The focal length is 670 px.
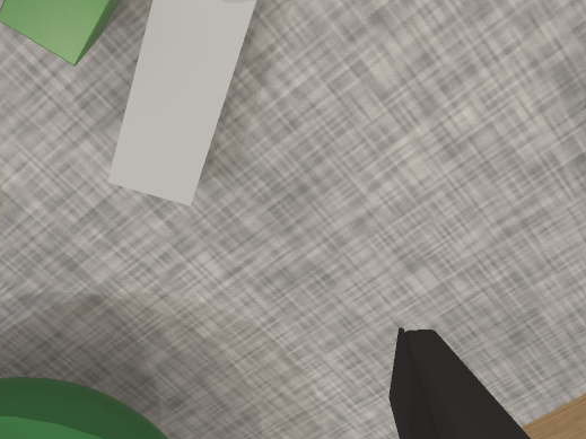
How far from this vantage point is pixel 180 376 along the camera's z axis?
0.31 meters

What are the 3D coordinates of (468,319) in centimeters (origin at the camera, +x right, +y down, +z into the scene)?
(7.7, 4.4, 30.2)

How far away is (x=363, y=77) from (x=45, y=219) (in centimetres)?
13.8

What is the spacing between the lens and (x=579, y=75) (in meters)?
0.25

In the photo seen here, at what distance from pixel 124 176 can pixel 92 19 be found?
63 millimetres

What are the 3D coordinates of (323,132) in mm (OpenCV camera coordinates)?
(11, -33, 255)

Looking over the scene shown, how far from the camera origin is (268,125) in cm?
25.2

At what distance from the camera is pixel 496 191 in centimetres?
27.1

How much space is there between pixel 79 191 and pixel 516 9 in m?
0.18

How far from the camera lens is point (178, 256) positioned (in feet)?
0.92

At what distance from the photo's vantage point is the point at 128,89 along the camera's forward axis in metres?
0.24

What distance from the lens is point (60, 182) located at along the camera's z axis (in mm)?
260

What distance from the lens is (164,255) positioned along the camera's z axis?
0.28 meters
